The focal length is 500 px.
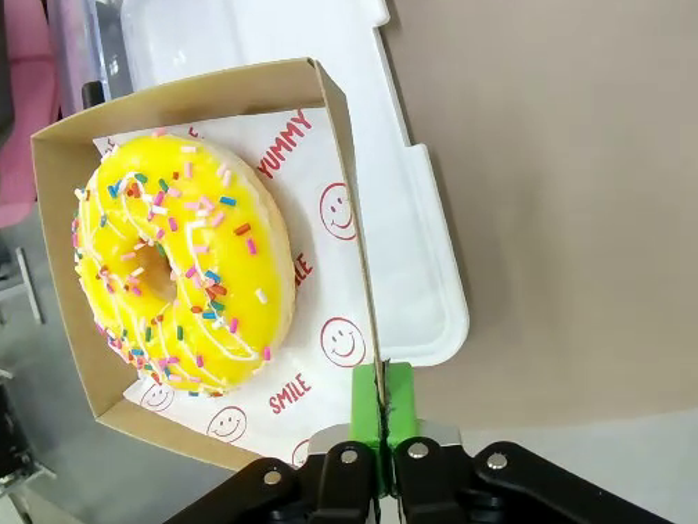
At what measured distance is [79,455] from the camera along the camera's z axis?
3139 mm

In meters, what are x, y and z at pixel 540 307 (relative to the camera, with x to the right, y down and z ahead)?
(0.154, 0.037, 0.382)

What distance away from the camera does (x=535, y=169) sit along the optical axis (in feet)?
1.166

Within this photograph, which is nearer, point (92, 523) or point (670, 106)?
point (670, 106)

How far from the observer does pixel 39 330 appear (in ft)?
9.385

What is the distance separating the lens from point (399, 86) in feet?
1.273

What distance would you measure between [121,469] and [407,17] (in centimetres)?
323.6

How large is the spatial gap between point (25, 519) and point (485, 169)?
22.939 feet

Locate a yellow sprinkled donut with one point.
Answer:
(183, 262)

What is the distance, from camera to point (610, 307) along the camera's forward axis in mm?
354

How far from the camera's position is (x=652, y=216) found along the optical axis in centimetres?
32.1

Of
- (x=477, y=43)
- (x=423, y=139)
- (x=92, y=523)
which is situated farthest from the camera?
(x=92, y=523)

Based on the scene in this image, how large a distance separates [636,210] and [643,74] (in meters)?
0.100

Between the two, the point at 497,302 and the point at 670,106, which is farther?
the point at 497,302

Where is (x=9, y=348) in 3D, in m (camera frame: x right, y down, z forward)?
(-2.699, 0.708, 3.301)

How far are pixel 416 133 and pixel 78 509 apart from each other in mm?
4669

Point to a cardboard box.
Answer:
(338, 168)

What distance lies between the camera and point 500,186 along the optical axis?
14.64 inches

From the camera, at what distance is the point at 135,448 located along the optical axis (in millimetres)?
2591
